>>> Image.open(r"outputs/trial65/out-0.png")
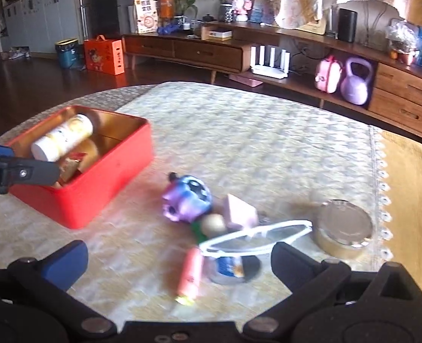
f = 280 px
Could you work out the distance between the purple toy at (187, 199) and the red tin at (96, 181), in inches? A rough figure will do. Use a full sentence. The 3D distance between the purple toy at (187, 199) and the red tin at (96, 181) comes to 4 inches.
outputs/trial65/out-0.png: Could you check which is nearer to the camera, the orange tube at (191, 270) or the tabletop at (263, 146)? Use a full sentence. The nearer to the camera, of the orange tube at (191, 270) and the tabletop at (263, 146), is the orange tube.
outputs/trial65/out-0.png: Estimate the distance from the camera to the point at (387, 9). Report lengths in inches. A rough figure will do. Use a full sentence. The point at (387, 9) lies at roughly 51 inches from the camera.
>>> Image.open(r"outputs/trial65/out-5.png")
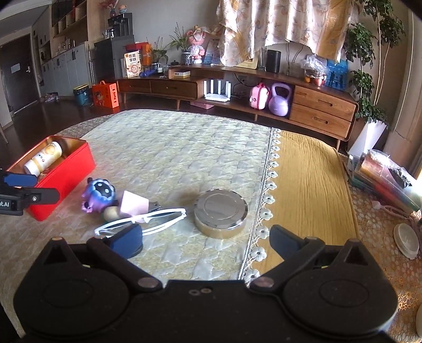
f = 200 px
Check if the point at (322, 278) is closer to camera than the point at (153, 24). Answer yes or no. Yes
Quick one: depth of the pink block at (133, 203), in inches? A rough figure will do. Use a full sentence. The pink block at (133, 203) is at a depth of 11 inches.
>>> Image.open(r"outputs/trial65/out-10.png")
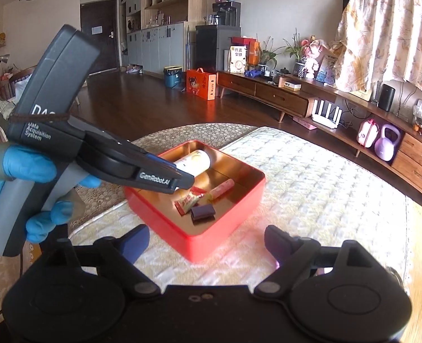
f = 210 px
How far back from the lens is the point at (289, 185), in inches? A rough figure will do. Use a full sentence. The camera sees the point at (289, 185) at a depth of 17 inches.
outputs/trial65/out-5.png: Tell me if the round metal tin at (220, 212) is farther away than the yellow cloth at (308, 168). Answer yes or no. No
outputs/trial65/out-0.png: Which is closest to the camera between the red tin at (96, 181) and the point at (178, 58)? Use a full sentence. Checking the red tin at (96, 181) against the point at (178, 58), the one with less depth is the red tin at (96, 181).
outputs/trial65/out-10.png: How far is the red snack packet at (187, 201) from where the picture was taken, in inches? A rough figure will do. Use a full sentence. Along the camera's viewing axis, the red snack packet at (187, 201) is 14 inches out.
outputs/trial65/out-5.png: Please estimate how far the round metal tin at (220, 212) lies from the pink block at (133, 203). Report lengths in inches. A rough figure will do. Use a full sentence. The real-world distance between the round metal tin at (220, 212) and the pink block at (133, 203) is approximately 5 inches.
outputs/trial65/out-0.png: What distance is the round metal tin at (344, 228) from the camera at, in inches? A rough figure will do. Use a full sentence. Measured from the camera, the round metal tin at (344, 228) is 11 inches away.
